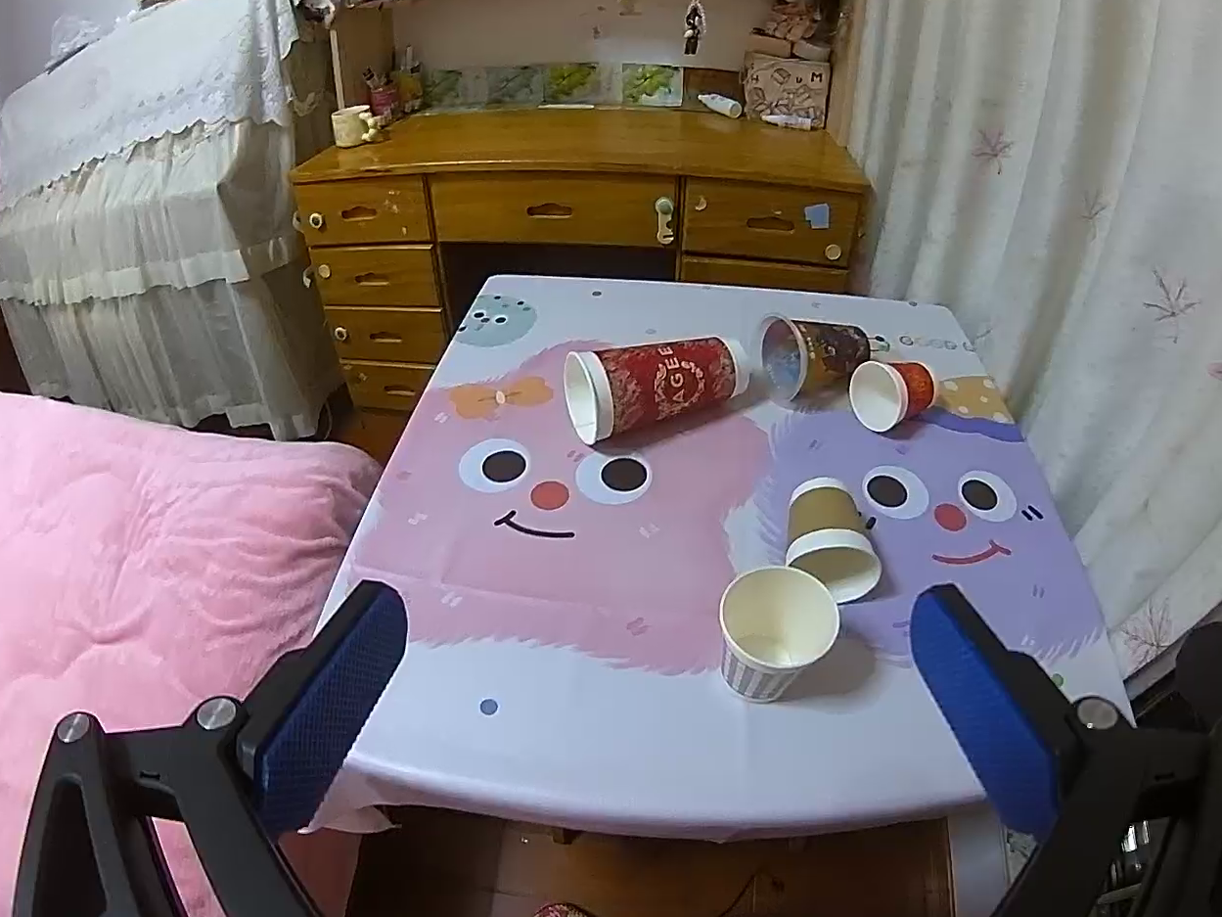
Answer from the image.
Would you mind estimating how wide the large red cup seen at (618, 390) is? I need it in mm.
76 mm
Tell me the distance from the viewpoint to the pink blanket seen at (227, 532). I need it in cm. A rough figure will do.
61 cm
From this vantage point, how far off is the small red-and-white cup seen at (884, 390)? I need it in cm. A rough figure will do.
62 cm
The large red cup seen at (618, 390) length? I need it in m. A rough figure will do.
0.19 m
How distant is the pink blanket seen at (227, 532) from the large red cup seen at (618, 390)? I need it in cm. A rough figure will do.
56 cm
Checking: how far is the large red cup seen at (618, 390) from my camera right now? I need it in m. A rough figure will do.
0.56 m
